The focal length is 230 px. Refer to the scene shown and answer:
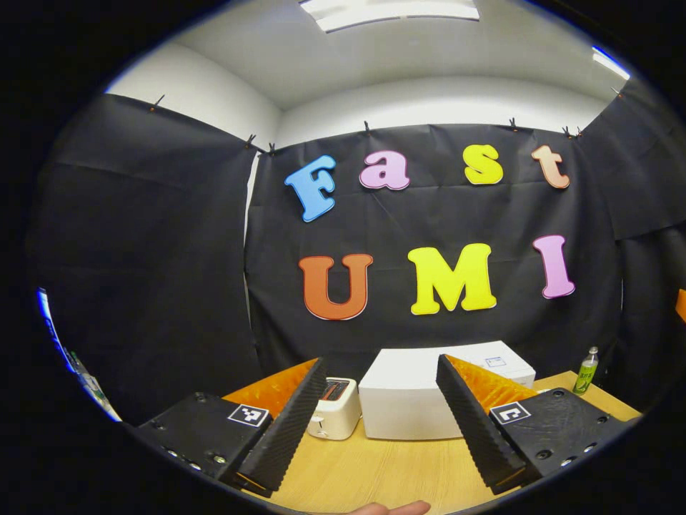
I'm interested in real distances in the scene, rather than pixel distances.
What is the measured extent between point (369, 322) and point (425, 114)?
1.465 m

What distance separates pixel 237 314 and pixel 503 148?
1.440 m

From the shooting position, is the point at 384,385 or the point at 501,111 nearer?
the point at 384,385

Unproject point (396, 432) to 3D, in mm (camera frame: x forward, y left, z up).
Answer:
(362, -97, -450)

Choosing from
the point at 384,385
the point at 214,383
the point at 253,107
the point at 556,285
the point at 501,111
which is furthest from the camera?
the point at 253,107

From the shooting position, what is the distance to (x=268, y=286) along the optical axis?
0.920m

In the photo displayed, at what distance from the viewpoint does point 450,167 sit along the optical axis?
821 millimetres

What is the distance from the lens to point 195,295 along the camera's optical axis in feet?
2.387

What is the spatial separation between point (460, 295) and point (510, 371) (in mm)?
431

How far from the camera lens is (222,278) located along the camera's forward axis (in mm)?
831

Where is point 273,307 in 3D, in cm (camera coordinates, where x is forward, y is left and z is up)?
(90.1, 29.5, -22.9)

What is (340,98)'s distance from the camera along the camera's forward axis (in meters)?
1.515

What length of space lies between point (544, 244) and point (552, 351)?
1.645 feet

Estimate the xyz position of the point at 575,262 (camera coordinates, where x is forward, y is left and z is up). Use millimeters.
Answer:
(559, -923, -17)

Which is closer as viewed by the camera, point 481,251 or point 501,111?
point 481,251

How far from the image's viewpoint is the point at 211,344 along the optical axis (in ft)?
2.392

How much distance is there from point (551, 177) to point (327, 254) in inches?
42.90

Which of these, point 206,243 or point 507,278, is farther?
point 206,243

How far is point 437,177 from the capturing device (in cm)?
83.6

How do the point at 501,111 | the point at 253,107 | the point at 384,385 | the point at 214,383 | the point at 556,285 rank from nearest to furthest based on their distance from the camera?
the point at 384,385 → the point at 556,285 → the point at 214,383 → the point at 501,111 → the point at 253,107

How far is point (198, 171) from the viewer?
30.21 inches

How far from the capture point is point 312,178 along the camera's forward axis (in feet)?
3.246

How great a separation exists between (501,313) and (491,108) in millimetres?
1477
